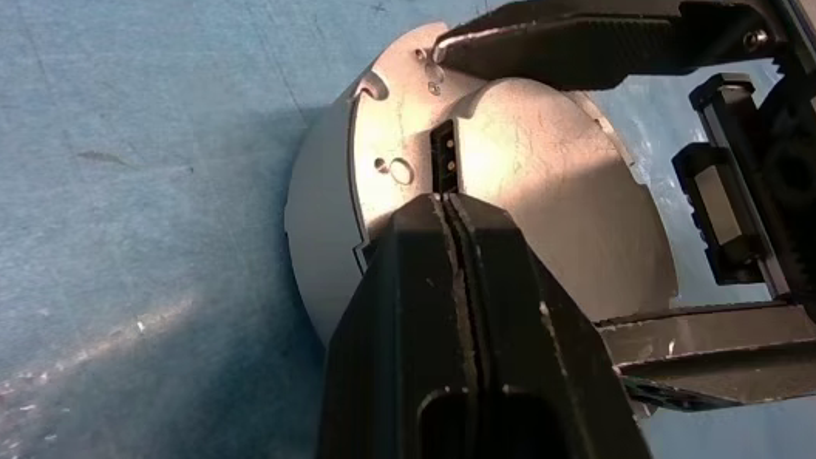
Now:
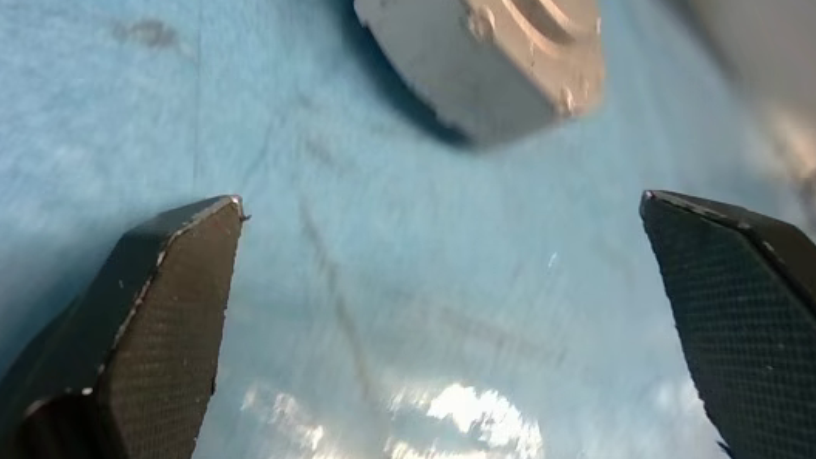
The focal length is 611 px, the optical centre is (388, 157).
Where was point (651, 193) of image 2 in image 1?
on the gripper
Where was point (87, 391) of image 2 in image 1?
on the gripper
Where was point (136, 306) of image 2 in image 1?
on the gripper
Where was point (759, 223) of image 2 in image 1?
on the gripper
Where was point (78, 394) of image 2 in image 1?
on the gripper
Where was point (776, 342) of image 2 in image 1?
on the gripper
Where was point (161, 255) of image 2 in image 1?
on the gripper
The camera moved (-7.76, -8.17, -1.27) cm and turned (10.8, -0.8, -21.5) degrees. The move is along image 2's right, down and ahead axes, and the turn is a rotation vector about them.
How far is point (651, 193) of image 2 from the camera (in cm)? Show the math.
In image 1: it moves with the camera, so can't triangulate
Depth: about 10.5 cm
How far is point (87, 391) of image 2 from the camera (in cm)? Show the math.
In image 1: it moves with the camera, so can't triangulate
Depth: about 5.7 cm
